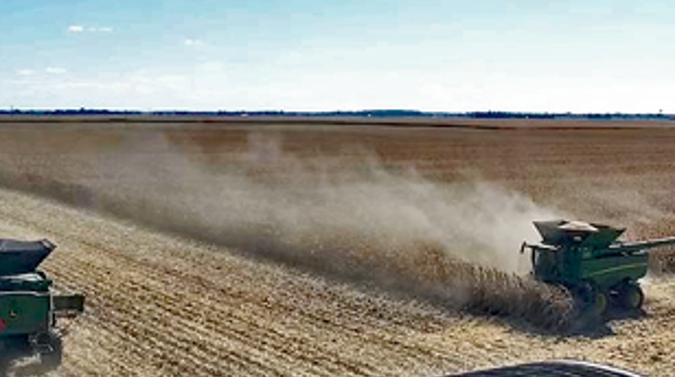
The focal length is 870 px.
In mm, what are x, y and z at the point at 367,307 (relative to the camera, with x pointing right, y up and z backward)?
(720, -3042, -22160)

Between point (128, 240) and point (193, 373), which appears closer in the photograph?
point (193, 373)

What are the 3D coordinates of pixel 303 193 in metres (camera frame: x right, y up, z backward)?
(-1.94, -0.33, -48.12)

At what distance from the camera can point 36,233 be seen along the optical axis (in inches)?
1298

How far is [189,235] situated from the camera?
32.8m

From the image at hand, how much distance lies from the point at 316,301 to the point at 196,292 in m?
3.33

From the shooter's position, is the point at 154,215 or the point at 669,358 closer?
the point at 669,358

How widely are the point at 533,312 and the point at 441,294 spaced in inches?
102

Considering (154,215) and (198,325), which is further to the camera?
(154,215)

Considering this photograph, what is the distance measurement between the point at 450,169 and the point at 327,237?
3579 centimetres

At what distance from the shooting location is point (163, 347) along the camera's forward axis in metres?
18.1

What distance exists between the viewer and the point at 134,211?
38.1 m

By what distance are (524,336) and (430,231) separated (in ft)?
44.7

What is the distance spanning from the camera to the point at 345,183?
2159 inches

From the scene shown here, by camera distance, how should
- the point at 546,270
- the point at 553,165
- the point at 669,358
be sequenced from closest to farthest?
the point at 669,358, the point at 546,270, the point at 553,165

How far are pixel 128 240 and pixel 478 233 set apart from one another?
13.0 meters

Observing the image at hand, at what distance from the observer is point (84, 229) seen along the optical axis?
34.3 metres

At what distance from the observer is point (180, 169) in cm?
6279

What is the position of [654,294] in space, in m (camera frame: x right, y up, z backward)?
(8.52, -2.93, -24.73)

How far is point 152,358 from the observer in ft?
56.7

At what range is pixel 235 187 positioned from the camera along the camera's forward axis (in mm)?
50610

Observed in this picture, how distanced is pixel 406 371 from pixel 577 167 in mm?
57295

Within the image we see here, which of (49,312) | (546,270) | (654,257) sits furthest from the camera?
(654,257)
